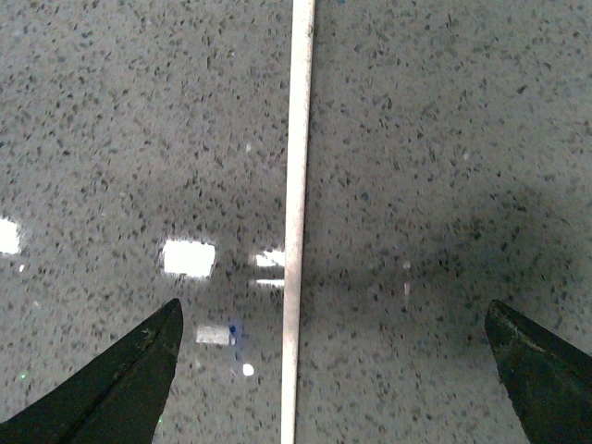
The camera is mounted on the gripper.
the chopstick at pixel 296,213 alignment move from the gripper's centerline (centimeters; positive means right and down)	[-0.8, -0.6]
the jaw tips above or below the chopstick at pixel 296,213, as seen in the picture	below
